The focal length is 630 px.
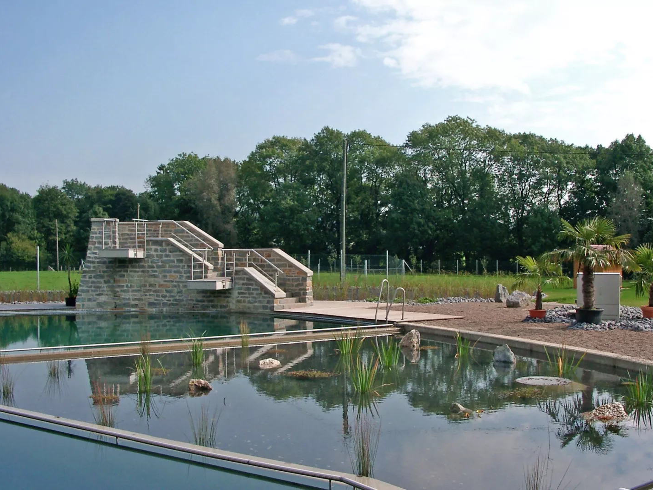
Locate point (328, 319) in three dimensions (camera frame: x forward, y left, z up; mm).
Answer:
(15150, -45, -1804)

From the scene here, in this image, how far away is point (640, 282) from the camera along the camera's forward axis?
13.3 m

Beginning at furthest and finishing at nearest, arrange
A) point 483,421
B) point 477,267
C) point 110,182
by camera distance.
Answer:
point 110,182 → point 477,267 → point 483,421

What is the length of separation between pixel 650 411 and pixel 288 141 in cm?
4620

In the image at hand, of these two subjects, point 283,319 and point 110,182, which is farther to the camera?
point 110,182

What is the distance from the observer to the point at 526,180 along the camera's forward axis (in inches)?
1697

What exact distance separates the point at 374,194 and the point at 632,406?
134 ft

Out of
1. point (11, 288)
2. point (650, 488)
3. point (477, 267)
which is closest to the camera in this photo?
point (650, 488)

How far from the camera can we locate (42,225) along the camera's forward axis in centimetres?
5603

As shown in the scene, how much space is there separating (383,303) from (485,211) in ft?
86.8

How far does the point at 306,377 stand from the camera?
8693 mm

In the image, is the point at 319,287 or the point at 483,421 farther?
the point at 319,287

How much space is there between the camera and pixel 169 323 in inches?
601

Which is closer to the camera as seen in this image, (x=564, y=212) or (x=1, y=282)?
(x=1, y=282)

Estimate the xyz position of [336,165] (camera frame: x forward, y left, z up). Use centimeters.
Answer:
(4612, -71, 586)

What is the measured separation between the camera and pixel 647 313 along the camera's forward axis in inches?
511

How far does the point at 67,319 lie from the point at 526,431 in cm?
1343

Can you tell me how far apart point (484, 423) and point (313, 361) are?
4055 mm

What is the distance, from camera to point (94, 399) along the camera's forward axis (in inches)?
293

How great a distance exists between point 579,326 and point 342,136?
35776 mm

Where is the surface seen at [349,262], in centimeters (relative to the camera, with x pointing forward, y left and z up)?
(3106, -116, -87)

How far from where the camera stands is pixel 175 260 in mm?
18133

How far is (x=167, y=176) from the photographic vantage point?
5635 cm
